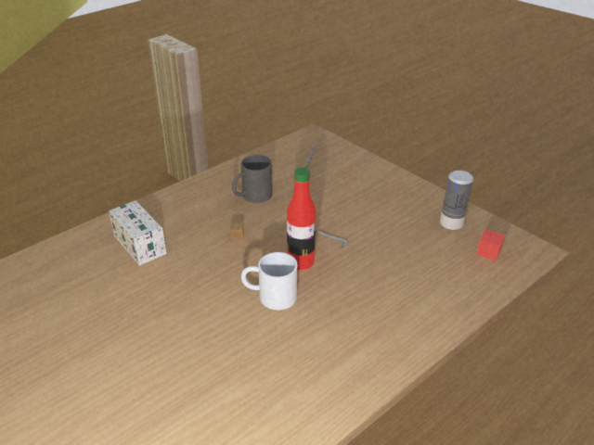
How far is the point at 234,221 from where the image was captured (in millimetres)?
1425

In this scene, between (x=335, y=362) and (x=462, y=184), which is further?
(x=462, y=184)

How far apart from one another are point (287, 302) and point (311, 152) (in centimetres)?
60.4

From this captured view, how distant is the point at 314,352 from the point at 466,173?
54.5 centimetres

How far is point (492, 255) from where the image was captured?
1.318 metres

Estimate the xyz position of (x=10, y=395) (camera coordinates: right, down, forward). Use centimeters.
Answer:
(-49.9, 30.2, 101.5)

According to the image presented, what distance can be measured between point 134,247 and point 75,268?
14.2 cm

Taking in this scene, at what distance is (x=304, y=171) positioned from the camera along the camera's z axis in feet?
3.850

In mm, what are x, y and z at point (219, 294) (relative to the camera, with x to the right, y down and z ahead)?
(-160, 148, 1225)

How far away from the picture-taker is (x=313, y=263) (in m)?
1.301

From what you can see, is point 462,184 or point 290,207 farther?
point 462,184

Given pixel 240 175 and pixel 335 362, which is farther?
pixel 240 175

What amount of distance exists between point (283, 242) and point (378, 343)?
0.348 metres

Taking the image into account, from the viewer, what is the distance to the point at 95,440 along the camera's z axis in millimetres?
950

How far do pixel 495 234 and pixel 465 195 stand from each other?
105 mm

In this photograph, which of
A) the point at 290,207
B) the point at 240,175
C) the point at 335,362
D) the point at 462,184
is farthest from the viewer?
the point at 240,175

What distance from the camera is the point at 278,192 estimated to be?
152.4cm

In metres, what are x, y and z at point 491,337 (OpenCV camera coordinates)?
(0.701, 0.418, 2.214)

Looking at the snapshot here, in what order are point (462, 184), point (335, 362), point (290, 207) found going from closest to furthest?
point (335, 362) → point (290, 207) → point (462, 184)

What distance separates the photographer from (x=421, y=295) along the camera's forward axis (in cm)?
123.2

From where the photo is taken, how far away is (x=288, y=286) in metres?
1.163

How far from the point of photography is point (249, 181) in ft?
4.759

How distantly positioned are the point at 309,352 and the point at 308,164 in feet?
2.163
